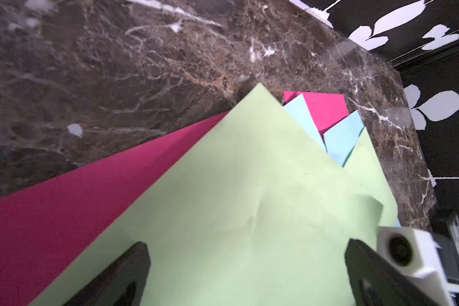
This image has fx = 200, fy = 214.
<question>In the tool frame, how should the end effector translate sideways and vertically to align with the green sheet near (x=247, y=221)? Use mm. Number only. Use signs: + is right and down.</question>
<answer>+2, +31</answer>
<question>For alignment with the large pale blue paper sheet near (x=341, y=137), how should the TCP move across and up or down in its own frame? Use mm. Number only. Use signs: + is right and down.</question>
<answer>+133, +41</answer>
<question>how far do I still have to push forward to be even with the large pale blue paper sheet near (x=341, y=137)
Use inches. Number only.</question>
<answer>7.2</answer>
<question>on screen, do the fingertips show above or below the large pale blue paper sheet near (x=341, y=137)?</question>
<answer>below</answer>
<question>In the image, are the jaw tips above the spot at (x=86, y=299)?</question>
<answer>yes</answer>
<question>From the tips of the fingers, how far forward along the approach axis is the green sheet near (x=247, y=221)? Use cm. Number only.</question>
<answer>4.2</answer>
